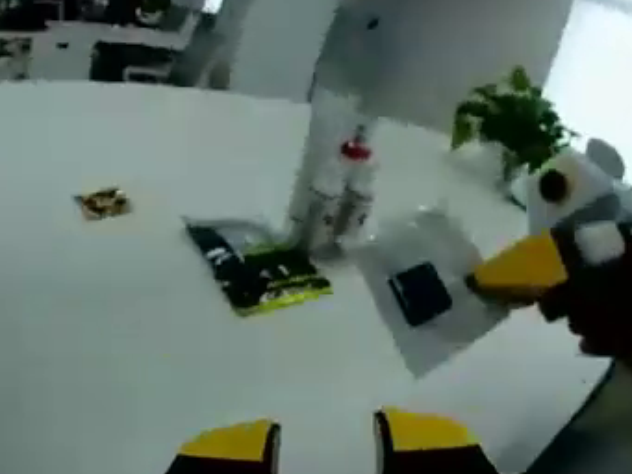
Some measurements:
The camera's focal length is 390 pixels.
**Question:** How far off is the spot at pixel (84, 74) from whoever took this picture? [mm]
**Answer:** 1854

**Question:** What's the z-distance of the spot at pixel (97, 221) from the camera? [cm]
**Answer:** 39.3

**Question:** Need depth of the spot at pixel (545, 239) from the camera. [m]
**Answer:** 0.159

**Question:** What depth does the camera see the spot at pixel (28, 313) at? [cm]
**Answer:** 25.6

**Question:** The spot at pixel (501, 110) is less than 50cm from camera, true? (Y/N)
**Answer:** N.

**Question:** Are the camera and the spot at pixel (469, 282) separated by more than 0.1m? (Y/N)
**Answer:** Y.

